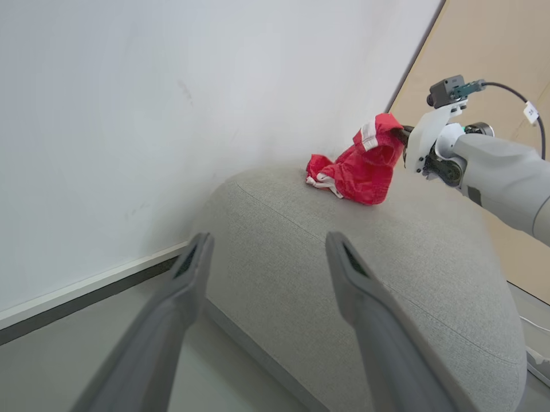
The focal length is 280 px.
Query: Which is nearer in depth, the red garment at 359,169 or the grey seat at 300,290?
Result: The nearer to the camera, of the red garment at 359,169 and the grey seat at 300,290, is the grey seat.
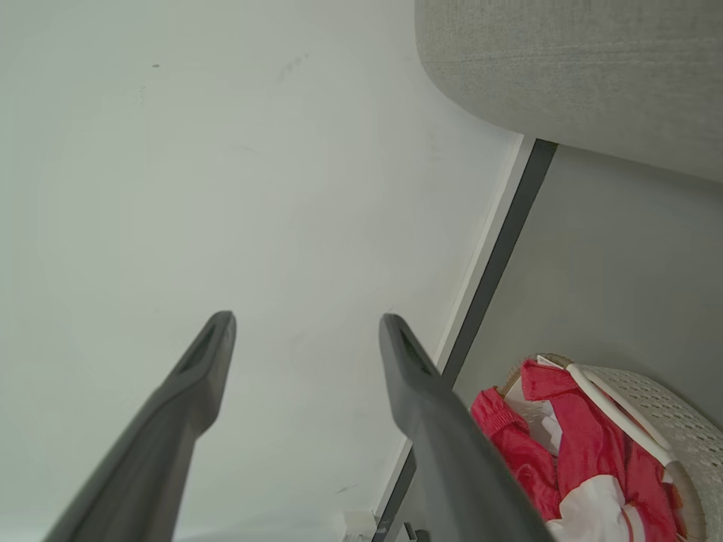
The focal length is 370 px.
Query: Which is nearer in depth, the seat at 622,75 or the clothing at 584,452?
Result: The nearer to the camera, of the seat at 622,75 and the clothing at 584,452, is the seat.
